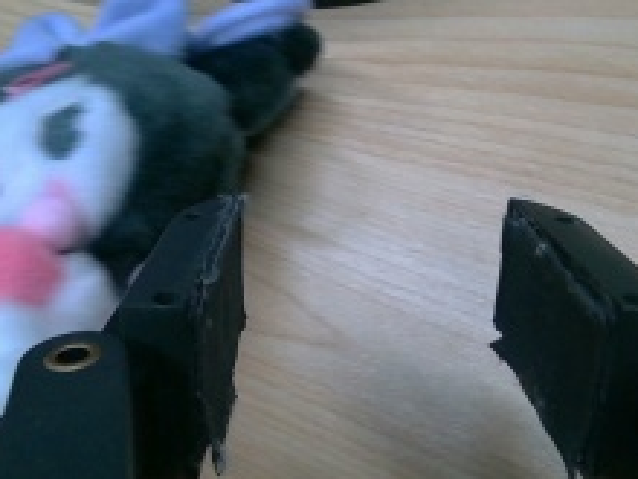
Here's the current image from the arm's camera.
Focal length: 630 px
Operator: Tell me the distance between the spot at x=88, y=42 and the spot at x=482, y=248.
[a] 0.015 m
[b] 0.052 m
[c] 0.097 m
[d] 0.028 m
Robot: c
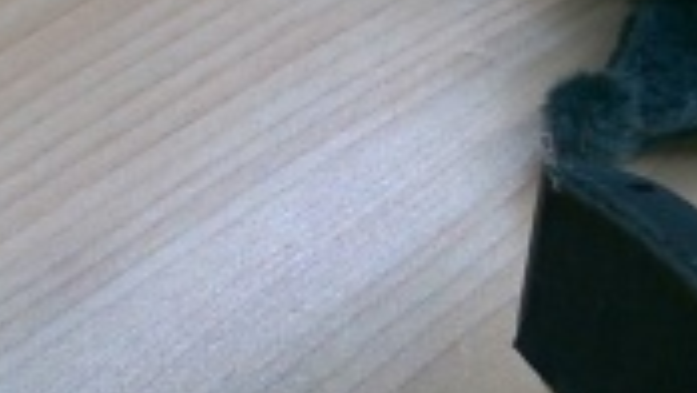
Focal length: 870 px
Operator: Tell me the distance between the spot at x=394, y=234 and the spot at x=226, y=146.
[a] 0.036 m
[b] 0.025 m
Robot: a
